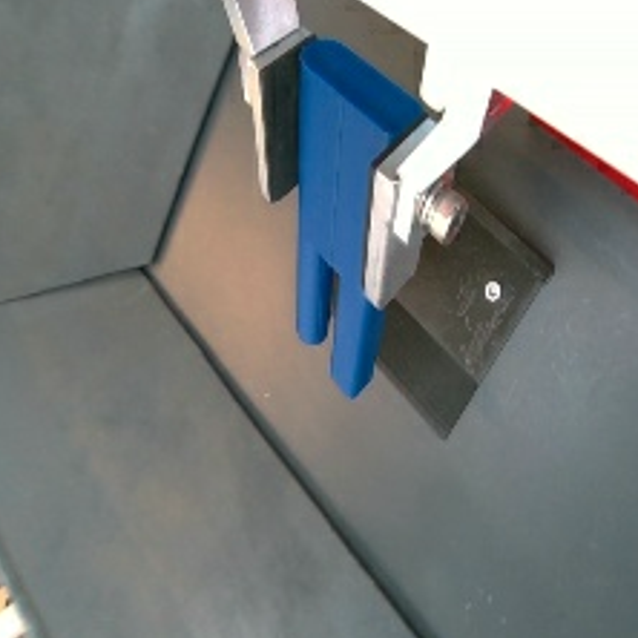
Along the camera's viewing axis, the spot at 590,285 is 28.2 cm out.
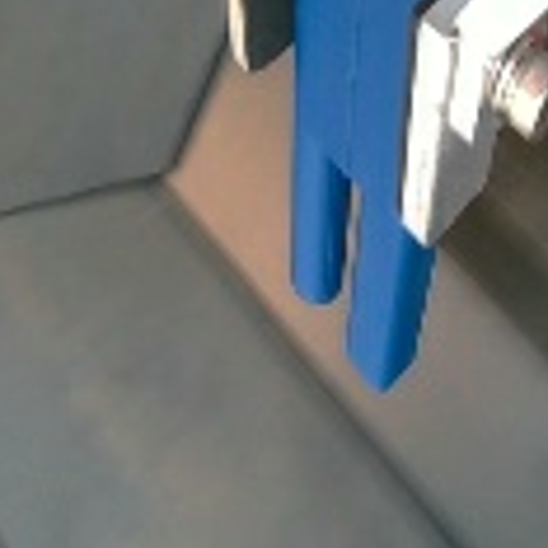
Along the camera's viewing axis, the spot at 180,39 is 51.1 cm out.
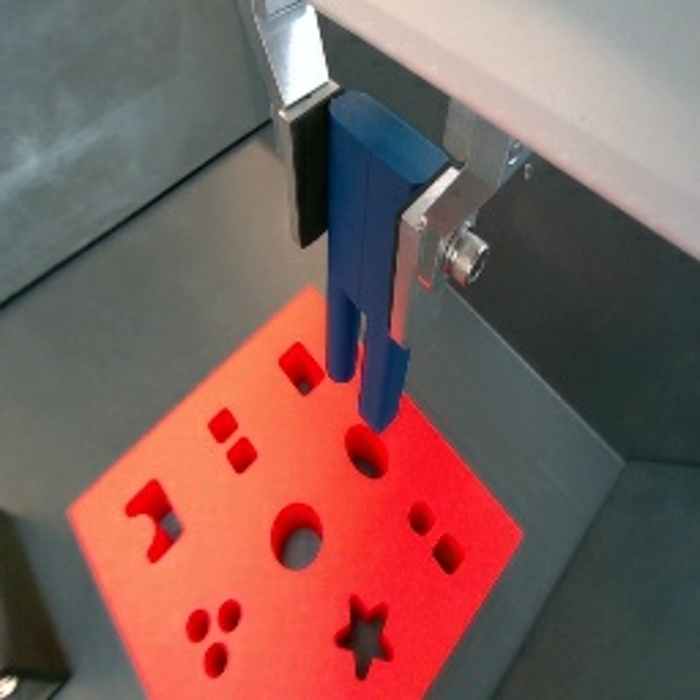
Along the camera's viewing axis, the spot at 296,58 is 12.8 cm out.
